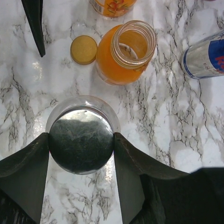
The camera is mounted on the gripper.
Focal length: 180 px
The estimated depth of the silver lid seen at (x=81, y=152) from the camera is 14.0 cm.
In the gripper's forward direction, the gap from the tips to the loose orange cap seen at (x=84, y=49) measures 15.4 cm.
